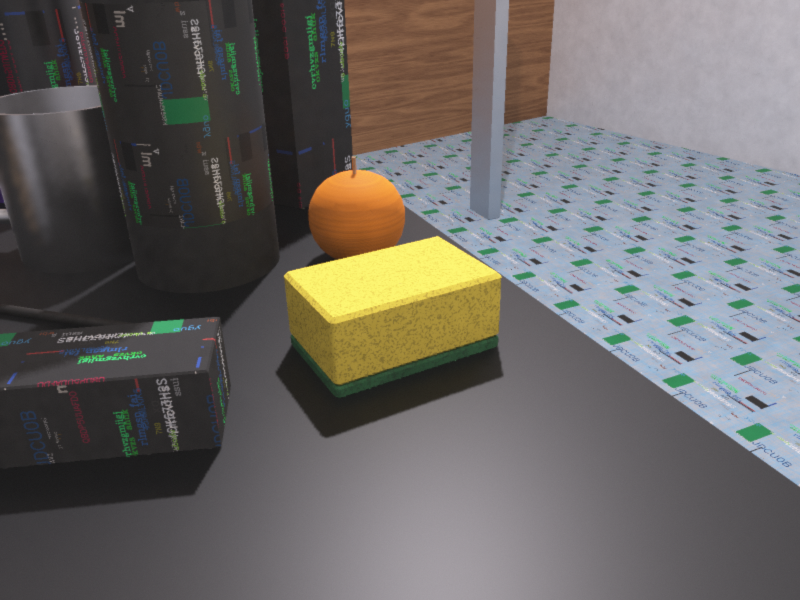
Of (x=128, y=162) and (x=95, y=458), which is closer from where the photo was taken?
(x=95, y=458)

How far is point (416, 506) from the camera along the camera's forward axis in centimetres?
25.1

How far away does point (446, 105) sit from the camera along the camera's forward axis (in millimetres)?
4001

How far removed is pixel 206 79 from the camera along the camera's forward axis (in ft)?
1.184

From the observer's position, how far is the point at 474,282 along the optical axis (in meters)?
0.323

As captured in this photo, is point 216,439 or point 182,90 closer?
point 216,439

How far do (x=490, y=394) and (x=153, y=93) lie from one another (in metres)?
0.225

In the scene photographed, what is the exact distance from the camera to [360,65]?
3.595 meters

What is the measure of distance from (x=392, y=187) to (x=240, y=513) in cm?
23.3

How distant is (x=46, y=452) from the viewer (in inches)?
10.72

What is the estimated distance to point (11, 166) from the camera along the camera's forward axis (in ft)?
1.345

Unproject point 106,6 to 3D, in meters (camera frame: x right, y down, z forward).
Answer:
(-0.142, -0.142, 0.342)

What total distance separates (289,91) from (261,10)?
5.5 cm

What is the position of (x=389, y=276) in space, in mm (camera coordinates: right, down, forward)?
(-5, -11, 328)

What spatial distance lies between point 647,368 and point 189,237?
5.481 feet

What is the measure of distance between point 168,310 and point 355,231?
4.46 inches

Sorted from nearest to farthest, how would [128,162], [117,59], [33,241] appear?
[117,59]
[128,162]
[33,241]

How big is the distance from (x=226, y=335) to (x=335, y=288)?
79 millimetres

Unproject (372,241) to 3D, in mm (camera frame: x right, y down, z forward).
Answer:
(-16, -34, 414)

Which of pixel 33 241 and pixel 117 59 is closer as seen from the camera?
pixel 117 59

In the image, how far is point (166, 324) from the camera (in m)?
0.298

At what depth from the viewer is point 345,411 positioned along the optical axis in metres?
0.302

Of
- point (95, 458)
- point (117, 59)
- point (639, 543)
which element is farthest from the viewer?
point (117, 59)
